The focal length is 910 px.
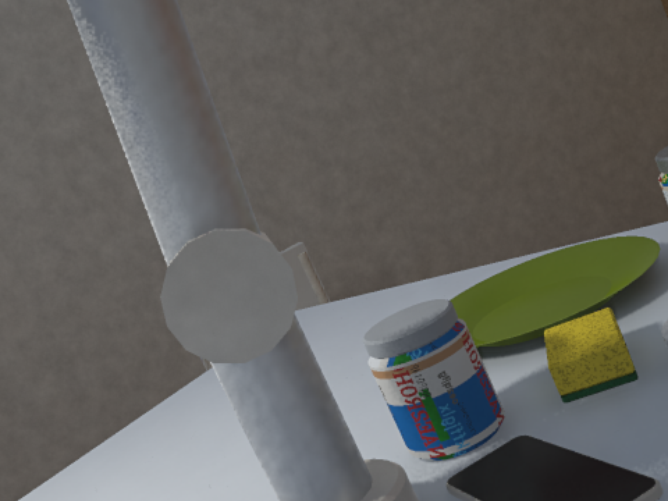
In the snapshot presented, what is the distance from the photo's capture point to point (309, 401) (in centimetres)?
58.0

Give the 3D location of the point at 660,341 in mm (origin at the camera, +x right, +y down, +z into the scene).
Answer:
(258, 73, 726)

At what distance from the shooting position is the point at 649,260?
0.864 m

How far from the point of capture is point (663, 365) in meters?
0.682

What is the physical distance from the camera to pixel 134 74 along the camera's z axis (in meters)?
0.542

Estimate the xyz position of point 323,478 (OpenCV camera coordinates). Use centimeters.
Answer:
(-0.7, 14.7, 58.2)

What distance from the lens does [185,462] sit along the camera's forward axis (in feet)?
3.136

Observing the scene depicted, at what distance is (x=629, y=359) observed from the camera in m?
0.673

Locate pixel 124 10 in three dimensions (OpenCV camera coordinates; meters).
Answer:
(-0.124, -0.142, 0.538)

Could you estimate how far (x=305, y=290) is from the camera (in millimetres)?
2661

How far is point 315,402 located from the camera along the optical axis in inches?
22.92

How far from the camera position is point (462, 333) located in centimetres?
68.0
